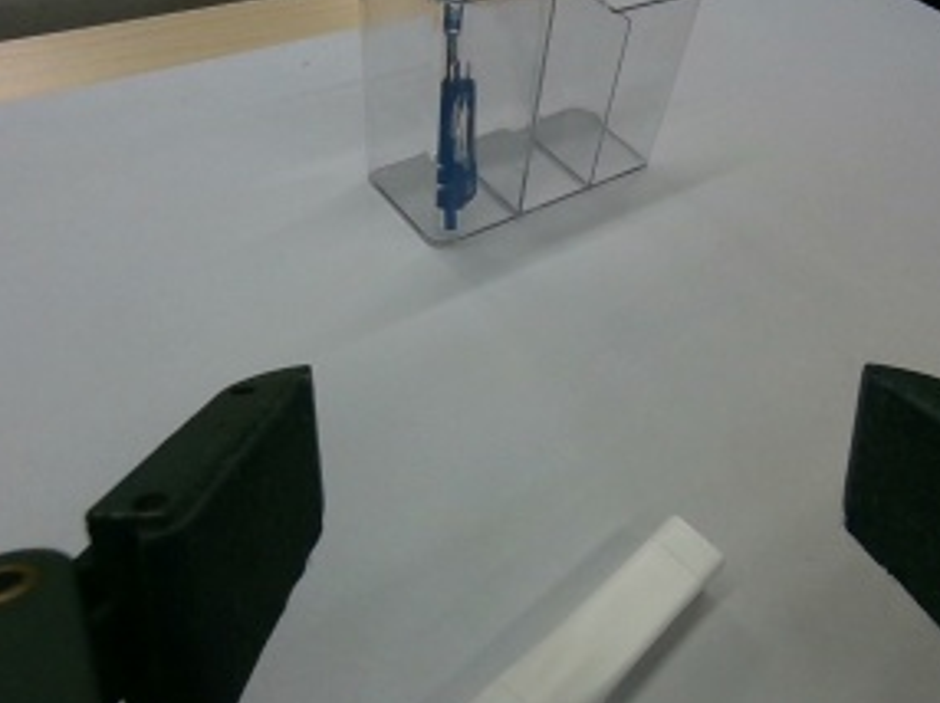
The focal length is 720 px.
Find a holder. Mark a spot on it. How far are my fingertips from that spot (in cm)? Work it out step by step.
Where the fingertips would meet: pixel (589, 402), depth ≈ 11.4 cm
Holder: pixel (530, 93), depth ≈ 26.1 cm
Ahead = object depth - fingertip depth = 26.1 - 11.4 = 14.7 cm
Right of the fingertips ≈ -0.9 cm
Down from the fingertips ≈ -10.3 cm
Straight-line distance = √(ahead² + right² + down²) = √(14.7² + (-0.9)² + (-10.3)²) = 18.0 cm
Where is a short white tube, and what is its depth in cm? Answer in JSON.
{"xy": [580, 652], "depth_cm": 17.5}
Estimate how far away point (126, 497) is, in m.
0.066
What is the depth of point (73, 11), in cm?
167.9
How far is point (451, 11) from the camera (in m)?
0.218
